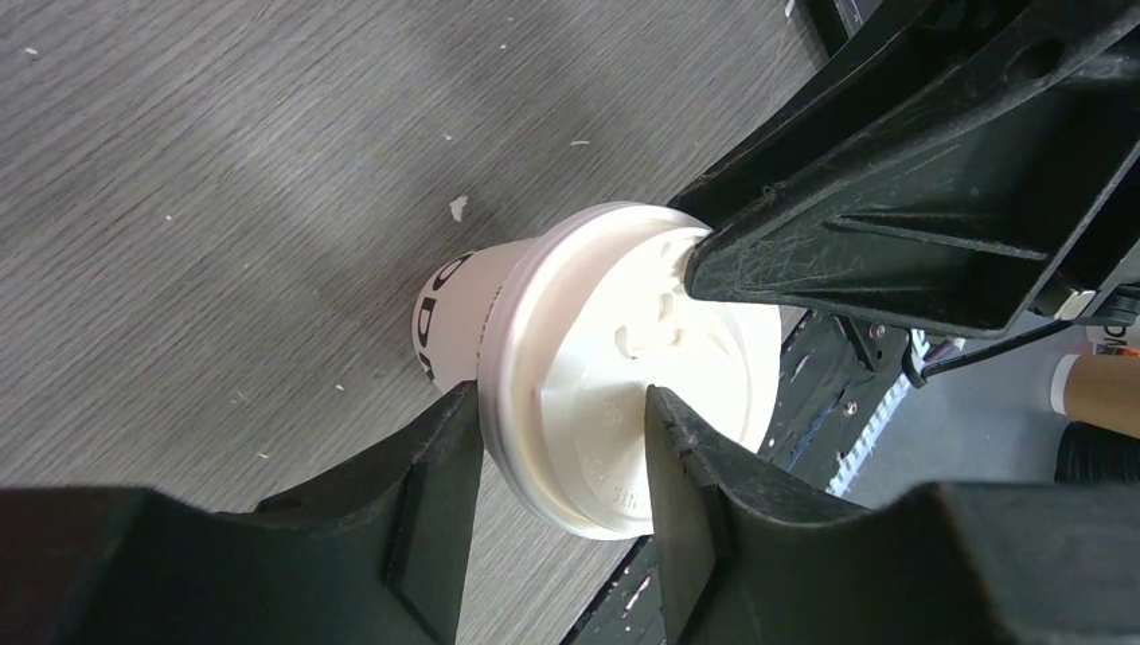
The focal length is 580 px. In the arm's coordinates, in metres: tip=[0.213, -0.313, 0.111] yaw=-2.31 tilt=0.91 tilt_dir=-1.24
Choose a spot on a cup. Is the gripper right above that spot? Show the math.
Cup: pixel (559, 319)
Where the gripper would land: (560, 395)
Offset right in the image ≈ -0.009 m
Offset up in the image ≈ 0.022 m
Image right, in the arm's axes = (cos(yaw), sin(yaw)) = (cos(-2.31), sin(-2.31)) = (-0.674, -0.739)
Image up, in the arm's axes = (-sin(yaw), cos(yaw)) = (0.739, -0.674)
Move = offset right · image right + offset up · image up = -0.009 · (-0.674, -0.739) + 0.022 · (0.739, -0.674) = (0.022, -0.008) m
Target = tip + move = (0.213, -0.313) + (0.022, -0.008) = (0.235, -0.321) m
Length of the move = √(0.022² + (-0.008)²) = 0.023 m
Lined up (within 0.02 m)? 0.023 ≥ 0.02, so no
